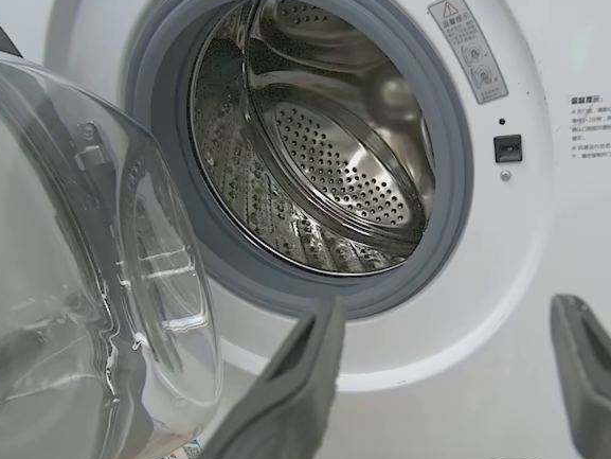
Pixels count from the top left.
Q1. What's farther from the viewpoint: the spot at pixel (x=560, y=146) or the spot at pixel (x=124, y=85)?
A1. The spot at pixel (x=124, y=85) is farther.

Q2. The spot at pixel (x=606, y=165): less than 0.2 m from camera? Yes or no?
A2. No

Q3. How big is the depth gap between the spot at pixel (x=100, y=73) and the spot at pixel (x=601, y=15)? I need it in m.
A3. Around 0.229 m deeper.

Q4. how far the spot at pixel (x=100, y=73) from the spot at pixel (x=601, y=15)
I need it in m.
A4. It comes to 0.447 m.

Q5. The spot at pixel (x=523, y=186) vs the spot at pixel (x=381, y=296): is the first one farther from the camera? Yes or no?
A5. No

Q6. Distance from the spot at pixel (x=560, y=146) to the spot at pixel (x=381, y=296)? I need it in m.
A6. Close to 0.233 m.

